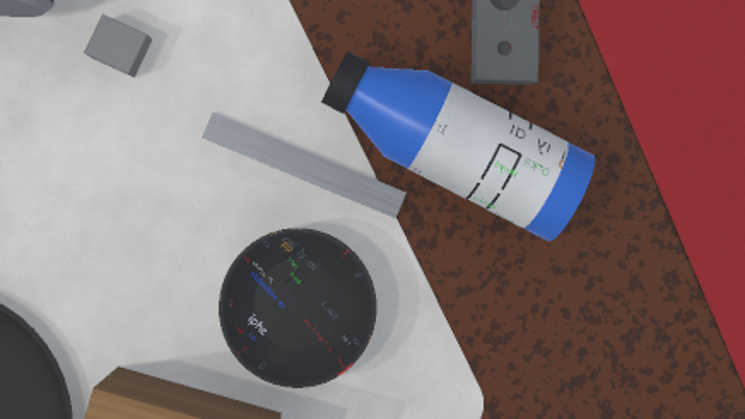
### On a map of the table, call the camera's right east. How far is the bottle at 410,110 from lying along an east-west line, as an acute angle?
about 27 deg

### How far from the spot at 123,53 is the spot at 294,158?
about 11cm

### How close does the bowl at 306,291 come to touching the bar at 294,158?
about 3cm

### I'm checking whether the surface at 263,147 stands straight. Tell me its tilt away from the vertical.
about 90 deg

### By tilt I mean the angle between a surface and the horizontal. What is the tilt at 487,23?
about 0 deg

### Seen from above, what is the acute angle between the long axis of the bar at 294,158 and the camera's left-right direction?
about 22 deg

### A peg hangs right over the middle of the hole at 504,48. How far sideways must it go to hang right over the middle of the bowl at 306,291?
about 17cm

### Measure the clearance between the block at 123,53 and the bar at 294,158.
about 5cm

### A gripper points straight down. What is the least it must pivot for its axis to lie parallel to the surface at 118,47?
about 90 deg

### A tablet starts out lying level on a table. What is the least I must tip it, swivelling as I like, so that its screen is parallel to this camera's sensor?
about 3 deg

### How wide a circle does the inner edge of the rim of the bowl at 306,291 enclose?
about 8cm

